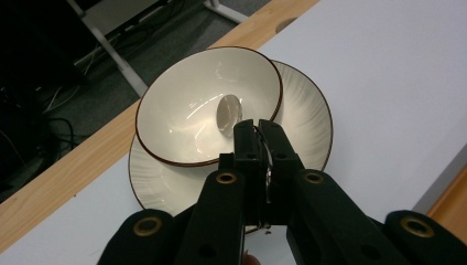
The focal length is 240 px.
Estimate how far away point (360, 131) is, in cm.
20.6
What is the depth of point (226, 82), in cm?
21.8
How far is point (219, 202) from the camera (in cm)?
6.4
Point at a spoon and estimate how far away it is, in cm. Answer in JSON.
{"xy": [229, 107], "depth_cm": 20.4}
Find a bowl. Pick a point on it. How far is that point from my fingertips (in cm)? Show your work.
Where the fingertips would meet: at (253, 148), depth ≈ 11.4 cm
Bowl: at (181, 137), depth ≈ 21.1 cm
Forward = object depth − fingertip depth = 21.1 − 11.4 = 9.7 cm
Right of the fingertips ≈ -5.6 cm
Down from the fingertips ≈ -0.3 cm
Distance = √(forward² + right² + down²) = √(9.7² + (-5.6)² + (-0.3)²) = 11.2 cm
